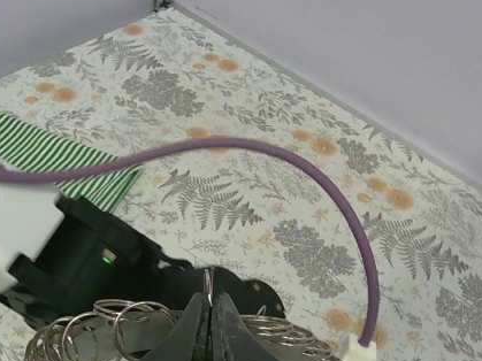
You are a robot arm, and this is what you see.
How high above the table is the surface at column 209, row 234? 0.0 cm
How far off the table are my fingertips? 35.2 cm
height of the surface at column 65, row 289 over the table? 26.2 cm
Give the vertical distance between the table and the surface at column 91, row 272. 25.8 cm
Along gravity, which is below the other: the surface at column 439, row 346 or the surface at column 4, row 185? The surface at column 439, row 346
